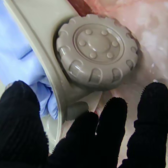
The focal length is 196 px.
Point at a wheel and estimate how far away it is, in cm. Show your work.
Location: (97, 51)
Endpoints: (68, 22), (122, 78)
Apparent span = √((122 − 68)² + (78 − 22)²) = 78 px
Physical span ≈ 5.1 cm
Depth = focal length × physical span ÷ apparent span = 196 × 5.1 ÷ 78 = 12.8 cm
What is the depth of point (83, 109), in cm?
14.0
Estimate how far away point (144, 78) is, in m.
0.155
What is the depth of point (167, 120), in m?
0.116
